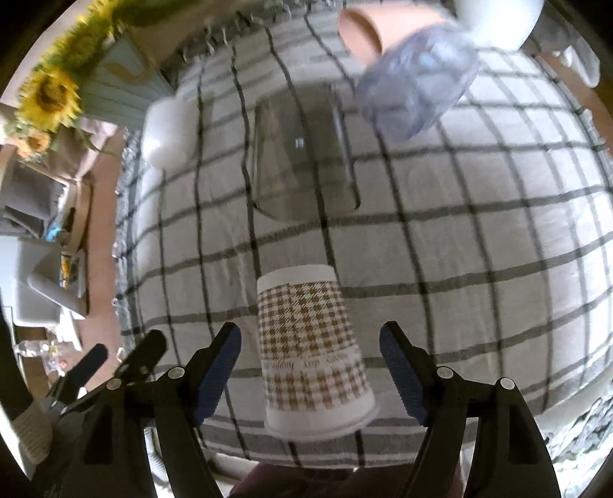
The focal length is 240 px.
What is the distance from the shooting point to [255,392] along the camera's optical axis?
177 mm

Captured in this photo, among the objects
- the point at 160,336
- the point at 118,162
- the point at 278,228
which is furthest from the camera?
the point at 118,162

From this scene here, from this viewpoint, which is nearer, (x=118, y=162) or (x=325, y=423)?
(x=325, y=423)

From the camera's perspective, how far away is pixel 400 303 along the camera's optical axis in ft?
0.50

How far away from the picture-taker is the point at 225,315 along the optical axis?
0.19 metres

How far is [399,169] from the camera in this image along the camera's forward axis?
16.2cm

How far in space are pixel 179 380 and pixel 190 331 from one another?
0.508ft

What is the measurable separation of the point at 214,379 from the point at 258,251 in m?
0.12

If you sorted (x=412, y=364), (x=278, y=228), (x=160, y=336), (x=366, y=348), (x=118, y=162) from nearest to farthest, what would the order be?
(x=412, y=364)
(x=160, y=336)
(x=366, y=348)
(x=278, y=228)
(x=118, y=162)

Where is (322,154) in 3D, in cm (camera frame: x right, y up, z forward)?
(0.7, 6.1, 12.4)

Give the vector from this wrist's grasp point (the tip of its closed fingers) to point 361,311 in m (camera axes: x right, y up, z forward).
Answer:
(0.035, 0.003, 0.031)

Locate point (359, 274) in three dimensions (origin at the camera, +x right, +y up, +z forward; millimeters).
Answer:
(35, -8, 163)

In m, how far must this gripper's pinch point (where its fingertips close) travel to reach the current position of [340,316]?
0.02

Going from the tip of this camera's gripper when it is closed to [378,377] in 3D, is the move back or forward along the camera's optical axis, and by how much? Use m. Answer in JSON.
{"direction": "forward", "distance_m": 0.022}

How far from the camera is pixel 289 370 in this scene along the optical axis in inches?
3.89

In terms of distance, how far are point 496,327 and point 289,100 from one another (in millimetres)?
219

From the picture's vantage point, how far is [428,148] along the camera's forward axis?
15.6 cm

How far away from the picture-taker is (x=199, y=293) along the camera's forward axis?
0.661ft

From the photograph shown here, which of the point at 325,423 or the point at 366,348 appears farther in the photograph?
the point at 366,348

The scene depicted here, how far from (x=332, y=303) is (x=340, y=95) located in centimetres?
19.1

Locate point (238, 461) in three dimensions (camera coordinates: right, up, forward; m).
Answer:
(-0.076, -0.210, 0.176)

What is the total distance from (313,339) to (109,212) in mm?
407

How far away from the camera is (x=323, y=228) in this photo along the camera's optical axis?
0.17 meters

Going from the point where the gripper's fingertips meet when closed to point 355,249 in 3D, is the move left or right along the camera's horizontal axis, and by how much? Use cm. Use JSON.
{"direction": "right", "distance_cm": 3.1}

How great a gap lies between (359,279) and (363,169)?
0.09 meters

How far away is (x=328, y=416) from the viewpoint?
9.0 centimetres
